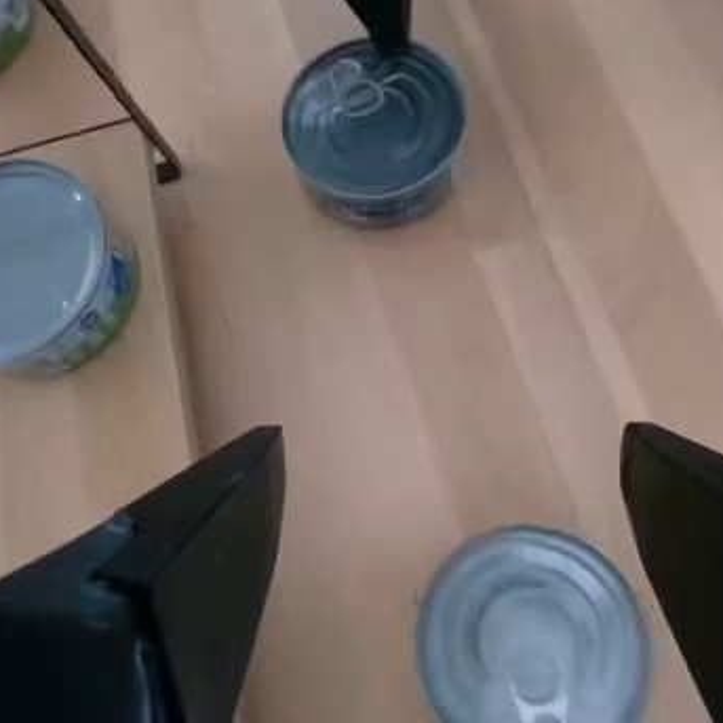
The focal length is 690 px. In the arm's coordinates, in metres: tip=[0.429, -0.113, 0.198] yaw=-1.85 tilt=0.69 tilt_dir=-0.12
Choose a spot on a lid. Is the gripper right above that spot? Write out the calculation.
Lid: pixel (532, 635)
Where the gripper would land: (462, 534)
Error right in the image ≈ 0.025 m
Error up in the image ≈ -0.040 m
Image right, in the arm's axes = (cos(yaw), sin(yaw)) = (cos(-1.85), sin(-1.85)) = (-0.276, -0.961)
Image up, in the arm's axes = (-sin(yaw), cos(yaw)) = (0.961, -0.276)
Move = error right * image right + error up * image up = 0.025 * (-0.276, -0.961) + (-0.040) * (0.961, -0.276) = (-0.045, -0.013) m
Target = tip + move = (0.429, -0.113) + (-0.045, -0.013) = (0.384, -0.126) m
Distance to move = sqrt((-0.045)^2 + (-0.013)^2) = 0.047 m
Lined up (within 0.02 m)? 0.047 >= 0.02, so no
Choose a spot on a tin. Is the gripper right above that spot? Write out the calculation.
Tin: pixel (372, 112)
Where the gripper would land: (462, 534)
Error right in the image ≈ -0.034 m
Error up in the image ≈ 0.189 m
Image right, in the arm's axes = (cos(yaw), sin(yaw)) = (cos(-1.85), sin(-1.85)) = (-0.276, -0.961)
Image up, in the arm's axes = (-sin(yaw), cos(yaw)) = (0.961, -0.276)
Move = error right * image right + error up * image up = -0.034 * (-0.276, -0.961) + 0.189 * (0.961, -0.276) = (0.191, -0.019) m
Target = tip + move = (0.429, -0.113) + (0.191, -0.019) = (0.620, -0.132) m
Distance to move = sqrt(0.191^2 + (-0.019)^2) = 0.192 m
Lined up (within 0.02 m)? 0.192 >= 0.02, so no
